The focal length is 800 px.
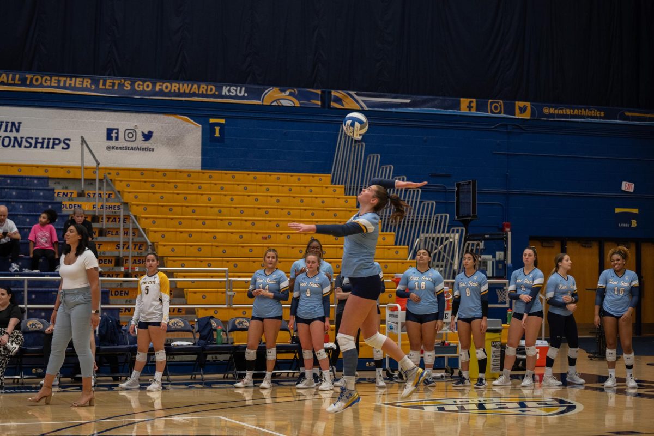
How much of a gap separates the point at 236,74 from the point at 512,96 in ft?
24.5

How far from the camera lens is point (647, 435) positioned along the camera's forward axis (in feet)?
22.8

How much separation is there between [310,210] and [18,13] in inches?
326

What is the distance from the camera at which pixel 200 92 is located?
19.1m

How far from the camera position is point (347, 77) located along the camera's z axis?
20.7 m

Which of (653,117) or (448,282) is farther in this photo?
(653,117)

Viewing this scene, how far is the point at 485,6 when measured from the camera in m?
21.8

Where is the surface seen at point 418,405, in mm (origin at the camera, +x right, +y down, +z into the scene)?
(1023, 2099, 8945)

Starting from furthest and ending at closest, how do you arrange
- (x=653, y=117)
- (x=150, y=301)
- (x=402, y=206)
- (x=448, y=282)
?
(x=653, y=117) > (x=448, y=282) > (x=150, y=301) > (x=402, y=206)

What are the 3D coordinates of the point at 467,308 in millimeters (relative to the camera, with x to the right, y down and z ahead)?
(1954, 1263, 11109)

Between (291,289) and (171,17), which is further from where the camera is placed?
(171,17)

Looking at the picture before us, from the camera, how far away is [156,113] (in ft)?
61.5

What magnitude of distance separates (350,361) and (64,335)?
127 inches

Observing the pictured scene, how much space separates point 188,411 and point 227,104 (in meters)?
11.9

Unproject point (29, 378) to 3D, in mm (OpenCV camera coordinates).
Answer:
(-4209, 2272, 11297)

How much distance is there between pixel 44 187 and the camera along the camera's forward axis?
17.0m

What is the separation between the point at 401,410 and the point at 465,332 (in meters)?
2.86

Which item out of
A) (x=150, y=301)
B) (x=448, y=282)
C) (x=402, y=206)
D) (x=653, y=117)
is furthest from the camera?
(x=653, y=117)

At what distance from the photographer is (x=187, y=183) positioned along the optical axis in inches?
696

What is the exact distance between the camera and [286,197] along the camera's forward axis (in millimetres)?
17812

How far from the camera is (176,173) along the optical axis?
60.0 ft

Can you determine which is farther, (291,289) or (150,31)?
(150,31)

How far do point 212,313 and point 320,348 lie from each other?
428 centimetres
